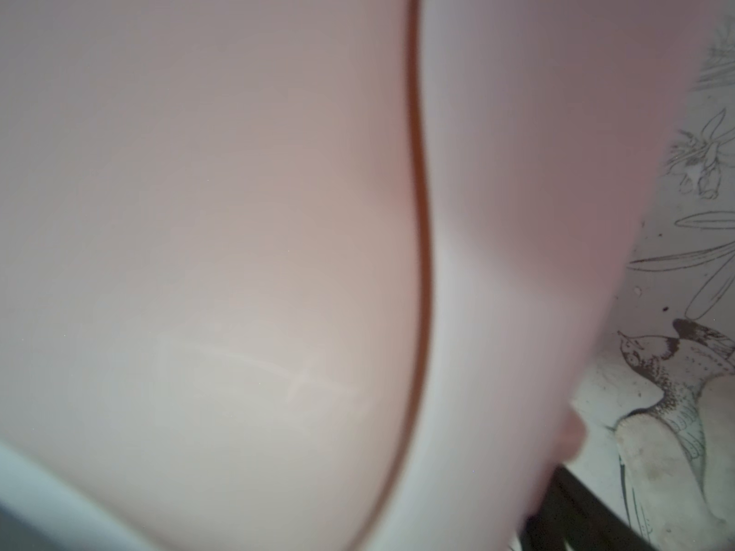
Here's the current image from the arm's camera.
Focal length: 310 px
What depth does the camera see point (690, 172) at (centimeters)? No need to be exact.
15 cm.
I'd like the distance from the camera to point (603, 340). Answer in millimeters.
168 mm.
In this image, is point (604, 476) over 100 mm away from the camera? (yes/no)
Yes.
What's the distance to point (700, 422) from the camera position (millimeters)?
159 mm.
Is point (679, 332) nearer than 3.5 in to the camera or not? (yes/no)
No.
